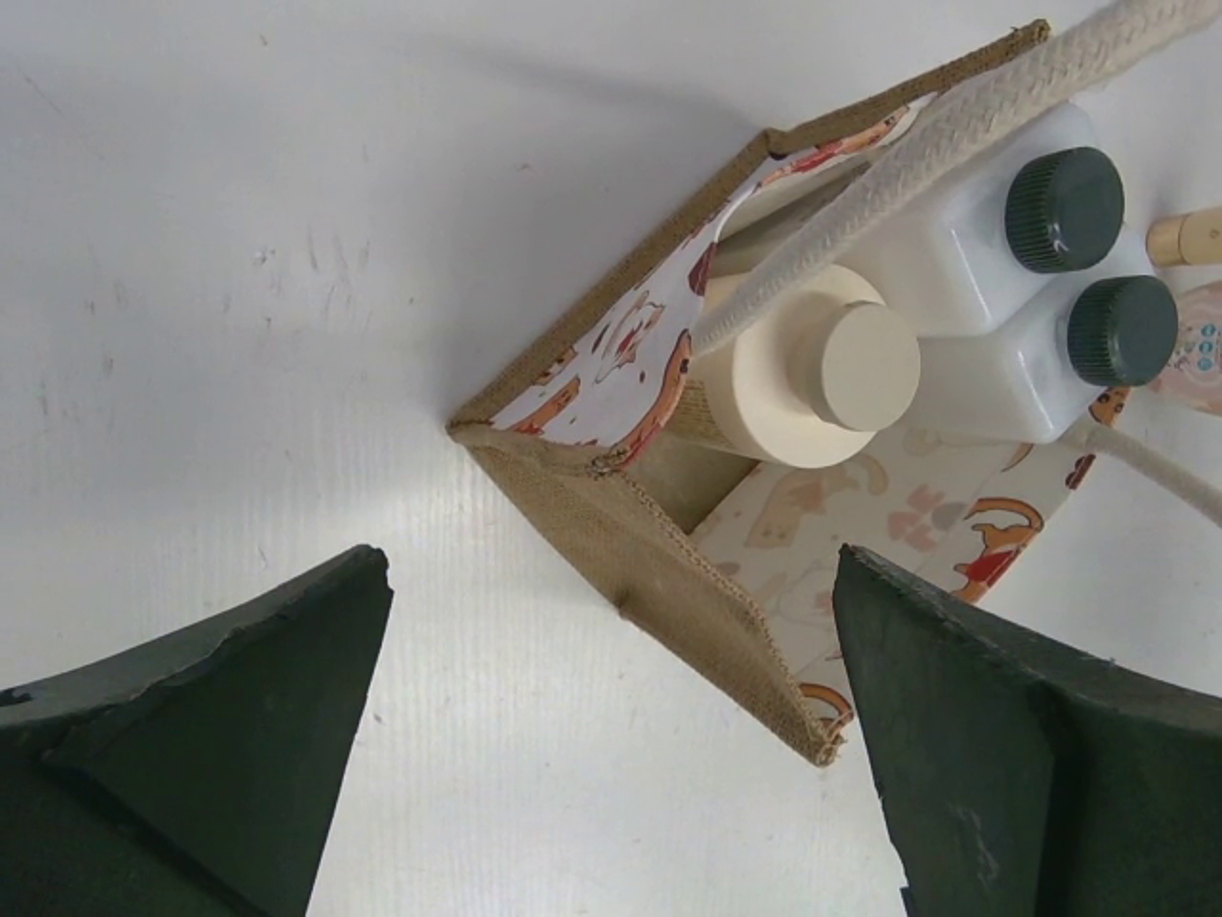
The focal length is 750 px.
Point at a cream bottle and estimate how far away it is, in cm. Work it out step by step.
Position in the image: (825, 371)
Edges: (723, 448), (896, 313)
Size in pixels = √((896 - 723)² + (448 - 313)²) = 219 px
True size ≈ 7.0 cm
Distance from the camera = focal length × true size / size in pixels = 750 × 7.0 / 219 = 24.0 cm
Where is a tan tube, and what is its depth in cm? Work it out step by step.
Position in the image: (1190, 237)
Edges: (1183, 215), (1186, 264)
Size in pixels = √((1186 - 1183)² + (264 - 215)²) = 49 px
True size ≈ 3.2 cm
Distance from the camera = focal length × true size / size in pixels = 750 × 3.2 / 49 = 49.0 cm
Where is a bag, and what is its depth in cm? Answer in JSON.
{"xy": [566, 425], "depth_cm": 25.8}
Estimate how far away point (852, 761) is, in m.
0.456
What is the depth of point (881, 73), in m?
0.396
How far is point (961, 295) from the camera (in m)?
0.231
